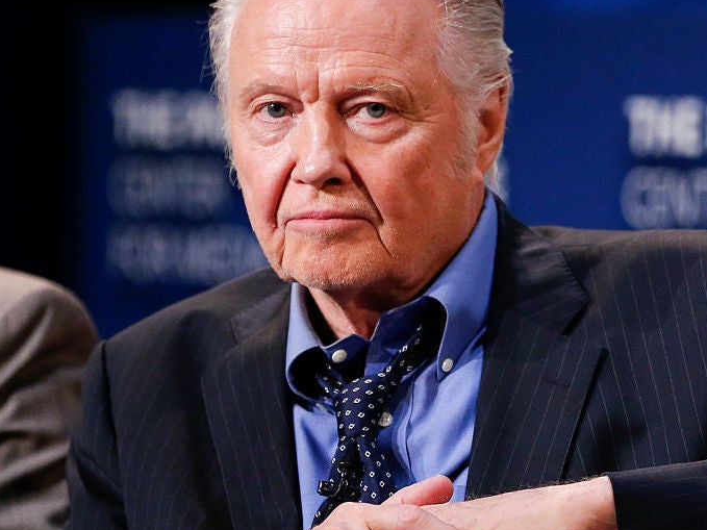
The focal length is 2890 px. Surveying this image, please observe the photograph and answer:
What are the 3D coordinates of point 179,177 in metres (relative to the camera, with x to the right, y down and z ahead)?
(-0.54, -0.27, 9.02)

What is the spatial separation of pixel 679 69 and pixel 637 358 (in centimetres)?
407

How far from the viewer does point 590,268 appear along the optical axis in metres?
3.65

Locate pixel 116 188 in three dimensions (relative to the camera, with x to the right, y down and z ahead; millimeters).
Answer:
(-765, -245, 9299)

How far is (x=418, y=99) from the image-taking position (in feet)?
11.3

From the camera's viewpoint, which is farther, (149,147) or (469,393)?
(149,147)

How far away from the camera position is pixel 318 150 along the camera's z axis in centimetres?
337

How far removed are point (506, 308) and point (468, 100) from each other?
26cm

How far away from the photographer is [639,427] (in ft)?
10.9

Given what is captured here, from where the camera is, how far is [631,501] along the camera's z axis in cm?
291

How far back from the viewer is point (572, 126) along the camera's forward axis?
7.65 m

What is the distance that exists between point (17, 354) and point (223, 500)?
25.5 inches

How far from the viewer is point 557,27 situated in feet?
25.3

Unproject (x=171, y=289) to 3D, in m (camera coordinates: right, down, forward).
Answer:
(-0.57, 0.08, 9.04)

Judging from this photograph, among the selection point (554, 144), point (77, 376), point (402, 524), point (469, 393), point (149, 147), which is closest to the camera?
point (402, 524)

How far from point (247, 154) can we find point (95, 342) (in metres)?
0.84

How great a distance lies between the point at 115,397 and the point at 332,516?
82 cm

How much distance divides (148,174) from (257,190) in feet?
18.6

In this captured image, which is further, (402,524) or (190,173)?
(190,173)

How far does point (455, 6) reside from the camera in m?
3.52

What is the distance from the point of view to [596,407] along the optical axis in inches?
132

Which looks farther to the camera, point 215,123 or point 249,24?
point 215,123

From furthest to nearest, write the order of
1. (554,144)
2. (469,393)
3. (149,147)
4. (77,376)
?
(149,147) > (554,144) > (77,376) > (469,393)
